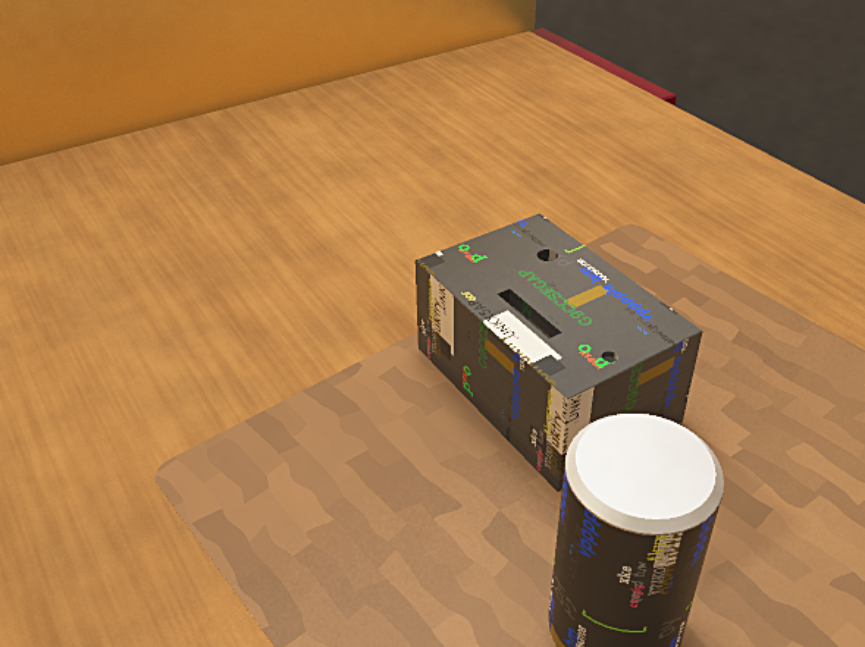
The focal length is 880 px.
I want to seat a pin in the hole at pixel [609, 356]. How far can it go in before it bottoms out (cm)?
0.4
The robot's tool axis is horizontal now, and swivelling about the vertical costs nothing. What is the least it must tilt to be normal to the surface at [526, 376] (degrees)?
0
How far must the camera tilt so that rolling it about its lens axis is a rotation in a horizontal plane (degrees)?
51
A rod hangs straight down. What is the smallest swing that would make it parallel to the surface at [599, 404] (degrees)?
0
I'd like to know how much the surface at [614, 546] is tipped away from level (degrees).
90
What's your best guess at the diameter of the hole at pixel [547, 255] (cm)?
1.4
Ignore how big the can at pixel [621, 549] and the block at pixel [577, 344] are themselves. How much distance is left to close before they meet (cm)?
5.5
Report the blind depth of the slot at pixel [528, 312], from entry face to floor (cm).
1.1
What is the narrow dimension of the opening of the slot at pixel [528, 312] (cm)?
1.0
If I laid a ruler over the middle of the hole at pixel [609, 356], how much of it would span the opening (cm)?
0.9
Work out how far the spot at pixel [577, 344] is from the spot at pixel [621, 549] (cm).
16.4
